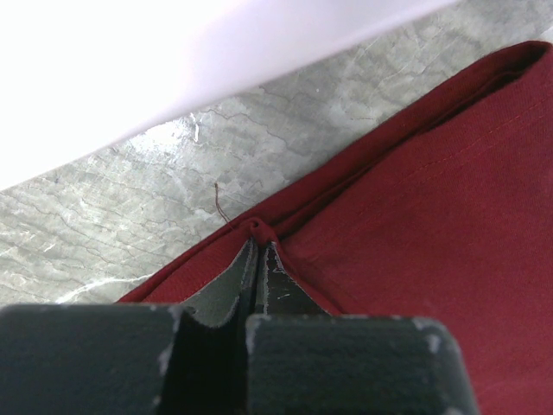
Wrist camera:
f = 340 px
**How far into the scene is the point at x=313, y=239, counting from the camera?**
6.0 inches

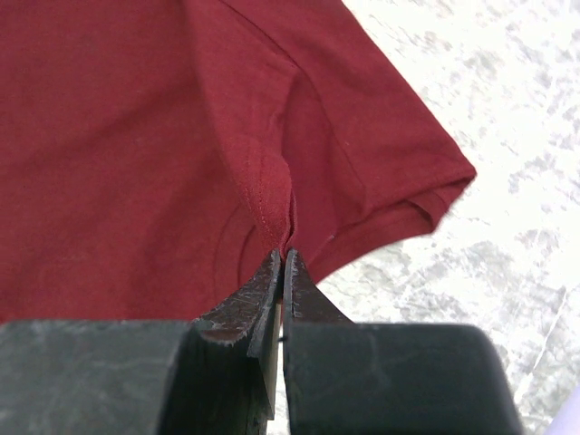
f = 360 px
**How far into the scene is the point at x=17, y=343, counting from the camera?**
1.3 inches

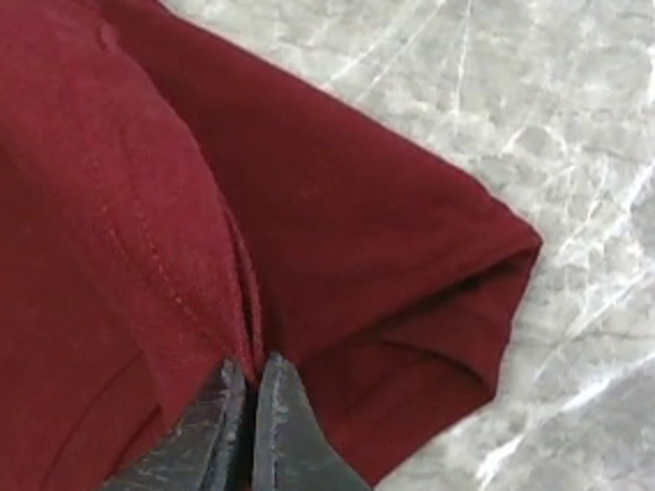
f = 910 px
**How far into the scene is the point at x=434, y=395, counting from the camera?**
12.2 inches

